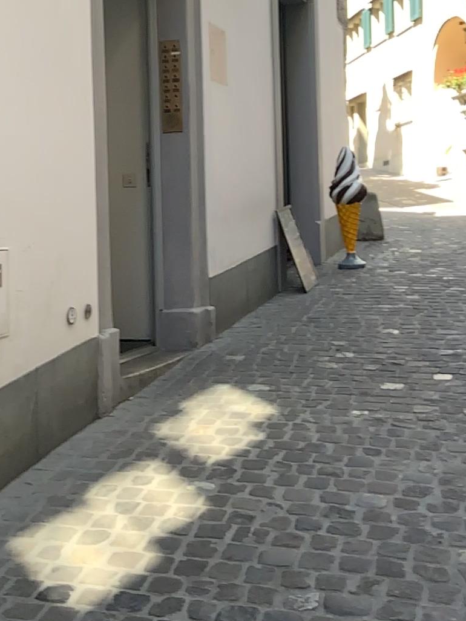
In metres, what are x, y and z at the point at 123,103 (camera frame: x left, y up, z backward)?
(0.56, 1.05, -4.83)

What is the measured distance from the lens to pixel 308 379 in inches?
178

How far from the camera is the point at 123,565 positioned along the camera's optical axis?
276 centimetres

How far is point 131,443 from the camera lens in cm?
371

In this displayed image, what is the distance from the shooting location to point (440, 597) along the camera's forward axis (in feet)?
8.39

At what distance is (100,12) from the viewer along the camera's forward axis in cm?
420

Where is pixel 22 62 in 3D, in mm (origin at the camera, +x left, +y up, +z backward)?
(765, 901, -3440)

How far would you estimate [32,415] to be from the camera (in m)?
3.59

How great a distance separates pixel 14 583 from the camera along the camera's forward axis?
106 inches

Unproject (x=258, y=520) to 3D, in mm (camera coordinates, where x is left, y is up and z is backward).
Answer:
(-77, -629, -3022)

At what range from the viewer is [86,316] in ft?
13.4

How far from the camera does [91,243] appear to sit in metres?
4.12
